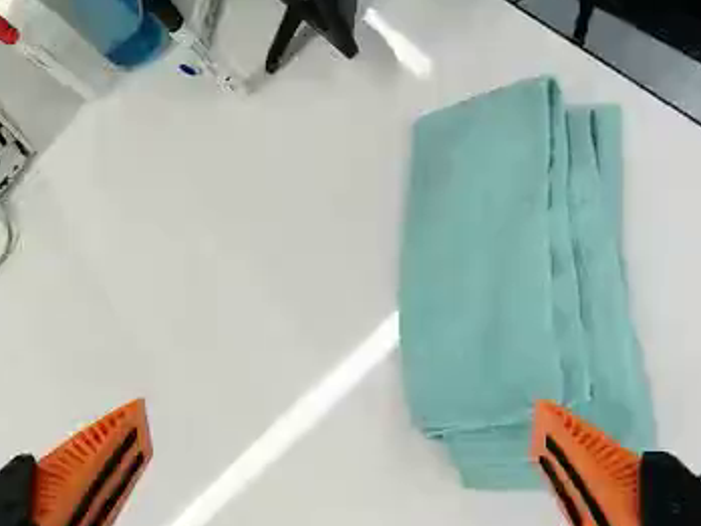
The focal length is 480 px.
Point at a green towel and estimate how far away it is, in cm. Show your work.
Position in the image: (512, 281)
Edges: (494, 92), (537, 482)
Apparent span = sqrt((537 - 494)^2 + (482 - 92)^2) = 392 px
True span ≈ 25.2 cm
Distance from the camera = focal length * true span / apparent span = 480 * 25.2 / 392 = 30.9 cm
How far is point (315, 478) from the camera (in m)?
0.35
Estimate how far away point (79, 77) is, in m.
0.46
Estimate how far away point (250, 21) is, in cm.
43.5
